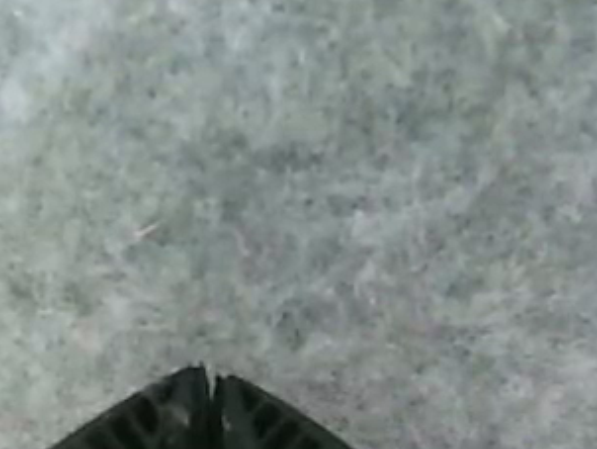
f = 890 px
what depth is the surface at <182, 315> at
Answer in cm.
12.5 cm

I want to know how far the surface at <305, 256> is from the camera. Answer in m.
0.124 m

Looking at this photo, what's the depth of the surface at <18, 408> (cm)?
12.6 cm

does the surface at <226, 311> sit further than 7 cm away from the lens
yes

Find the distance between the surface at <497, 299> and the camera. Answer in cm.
12.8 cm

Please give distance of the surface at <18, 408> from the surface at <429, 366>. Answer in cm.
5.9 cm

